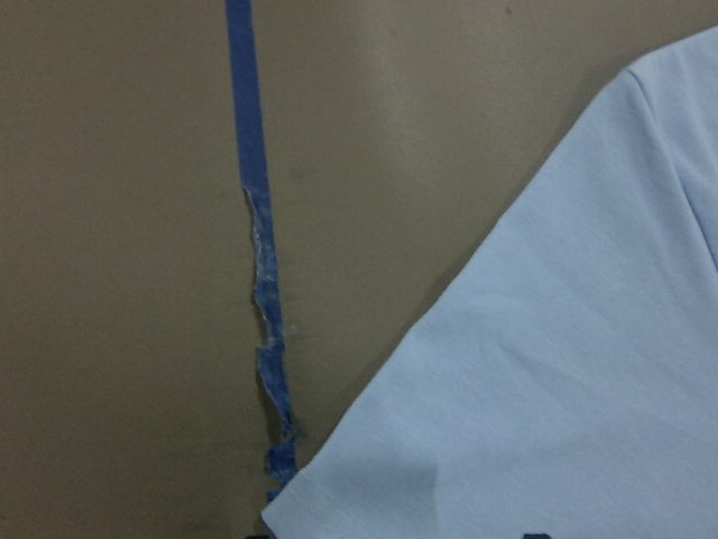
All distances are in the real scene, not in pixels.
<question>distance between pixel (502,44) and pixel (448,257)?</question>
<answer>around 4.3 inches</answer>
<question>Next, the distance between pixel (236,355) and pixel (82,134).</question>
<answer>around 3.9 inches</answer>
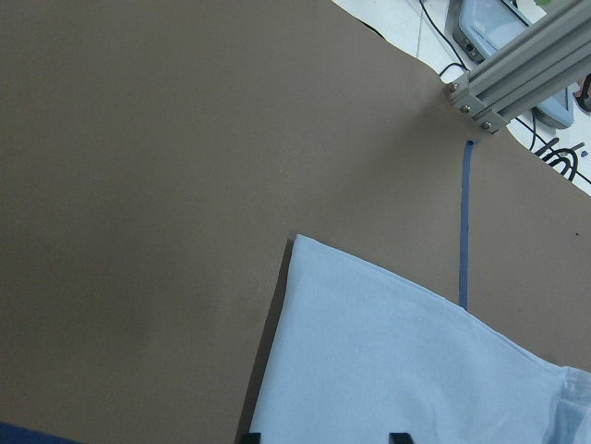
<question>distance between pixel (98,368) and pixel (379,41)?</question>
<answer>around 14.8 inches</answer>
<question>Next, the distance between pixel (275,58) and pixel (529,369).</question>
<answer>around 13.2 inches</answer>
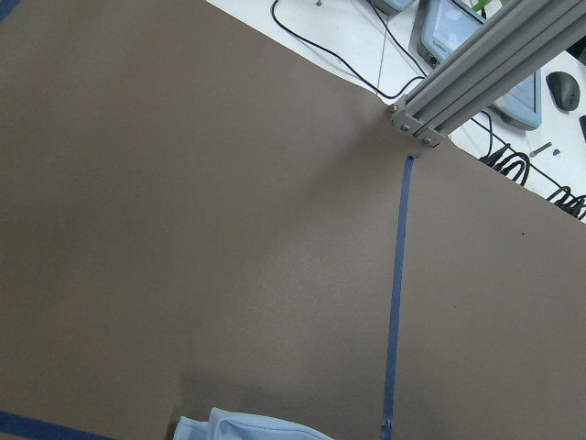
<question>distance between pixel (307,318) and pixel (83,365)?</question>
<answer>around 6.5 inches</answer>
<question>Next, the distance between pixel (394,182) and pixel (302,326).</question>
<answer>around 7.9 inches</answer>
